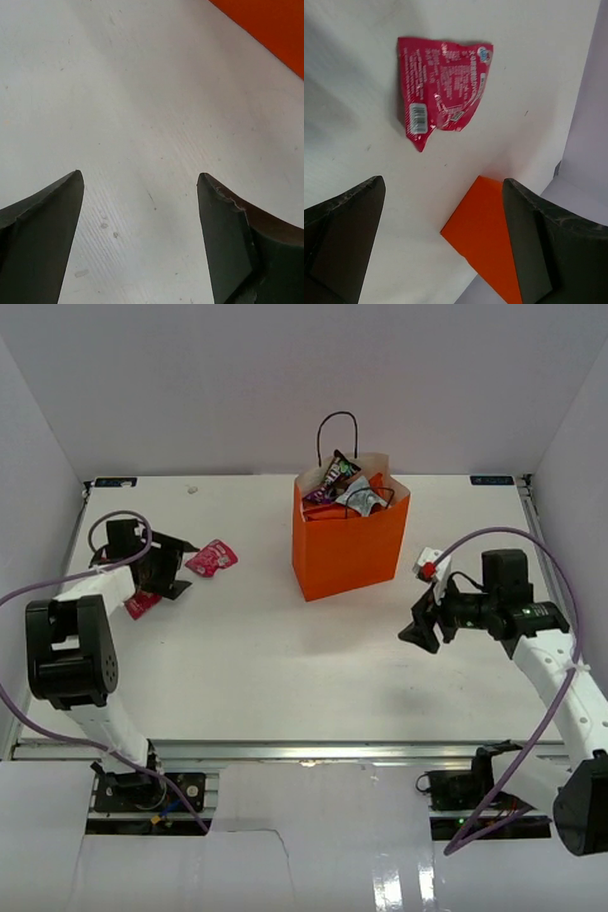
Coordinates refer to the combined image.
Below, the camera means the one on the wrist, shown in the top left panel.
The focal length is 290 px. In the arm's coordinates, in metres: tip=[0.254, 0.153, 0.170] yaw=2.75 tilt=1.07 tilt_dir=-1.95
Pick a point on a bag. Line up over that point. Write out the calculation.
Bag: pixel (300, 17)
Going straight down, the gripper lands at: (150, 190)
Gap right in the image ≈ 0.134 m
Gap up in the image ≈ 0.149 m
Image right, in the arm's axes = (cos(yaw), sin(yaw)) = (cos(2.75), sin(2.75)) = (-0.924, 0.382)
Image up, in the arm's axes = (-sin(yaw), cos(yaw)) = (-0.382, -0.924)
Move = gap right * image right + gap up * image up = 0.134 * (-0.924, 0.382) + 0.149 * (-0.382, -0.924) = (-0.181, -0.086) m
New position = tip + move = (0.254, 0.153) + (-0.181, -0.086) = (0.073, 0.067) m
Length of the move = sqrt((-0.181)^2 + (-0.086)^2) = 0.200 m
Lined up before moving (within 0.02 m)? 0.200 >= 0.02, so no
